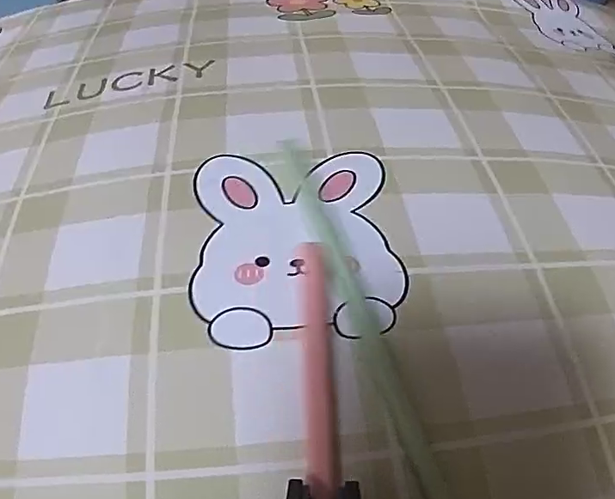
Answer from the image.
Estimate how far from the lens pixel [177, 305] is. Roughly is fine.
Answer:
About 163 mm
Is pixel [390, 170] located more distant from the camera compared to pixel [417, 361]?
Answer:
Yes
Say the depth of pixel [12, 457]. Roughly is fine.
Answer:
About 126 mm
